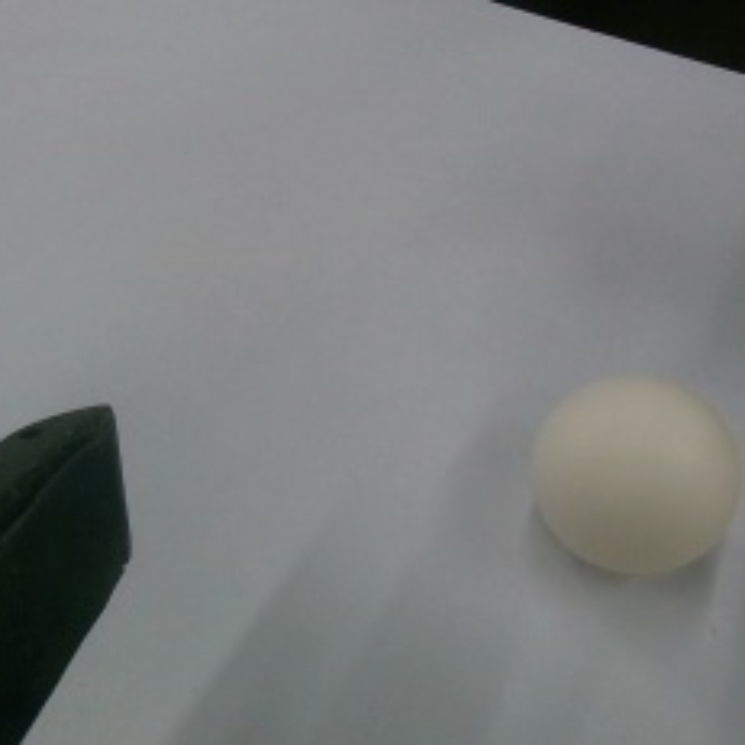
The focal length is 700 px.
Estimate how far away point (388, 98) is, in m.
0.295
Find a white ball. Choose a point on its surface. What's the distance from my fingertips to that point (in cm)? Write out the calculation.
Where the fingertips would meet: pixel (440, 434), depth ≈ 11.4 cm
White ball: pixel (633, 459), depth ≈ 13.0 cm
Ahead = object depth - fingertip depth = 13.0 - 11.4 = 1.6 cm
Right of the fingertips ≈ 3.7 cm
Down from the fingertips ≈ 0.6 cm
Straight-line distance = √(ahead² + right² + down²) = √(1.6² + 3.7² + 0.6²) = 4.1 cm
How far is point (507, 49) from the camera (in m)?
0.339
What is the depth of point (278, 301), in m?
0.203
